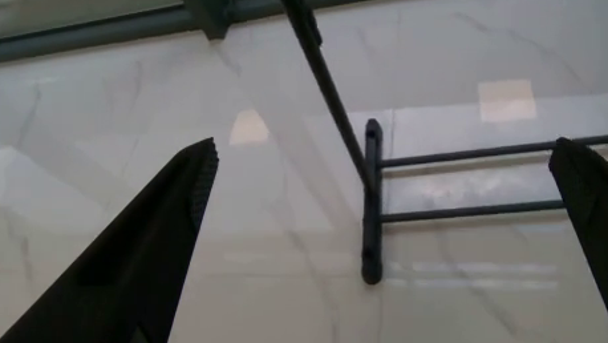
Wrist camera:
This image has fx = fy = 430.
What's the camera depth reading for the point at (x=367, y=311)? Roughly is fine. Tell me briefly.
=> The point at (x=367, y=311) sits 33 inches from the camera.
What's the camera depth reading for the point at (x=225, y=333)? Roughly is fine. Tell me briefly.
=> The point at (x=225, y=333) sits 36 inches from the camera.
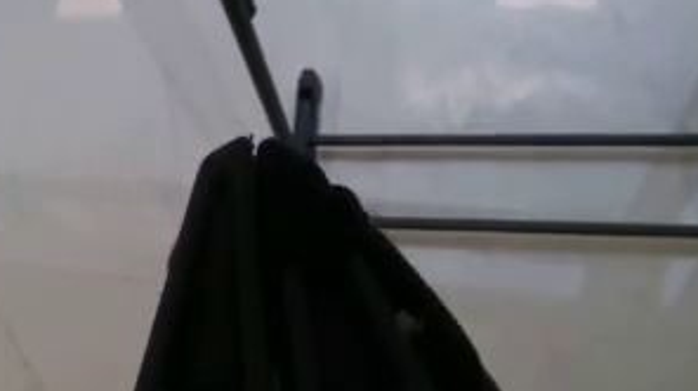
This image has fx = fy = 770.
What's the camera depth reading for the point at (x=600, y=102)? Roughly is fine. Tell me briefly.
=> The point at (x=600, y=102) sits 50 inches from the camera.
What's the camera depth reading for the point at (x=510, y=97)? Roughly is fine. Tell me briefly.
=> The point at (x=510, y=97) sits 51 inches from the camera.
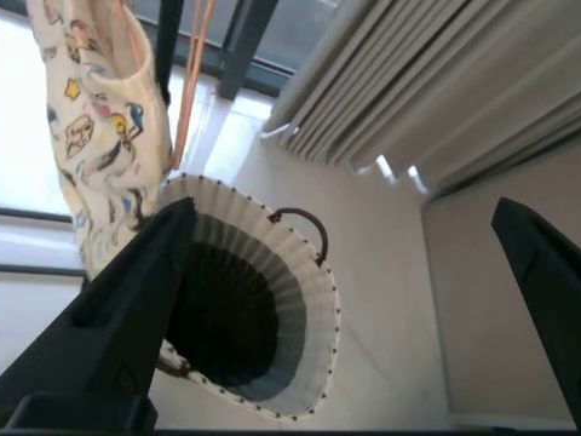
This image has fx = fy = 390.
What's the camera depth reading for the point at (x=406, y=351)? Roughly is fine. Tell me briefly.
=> The point at (x=406, y=351) sits 54 inches from the camera.
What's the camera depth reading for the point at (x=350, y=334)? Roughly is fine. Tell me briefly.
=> The point at (x=350, y=334) sits 51 inches from the camera.
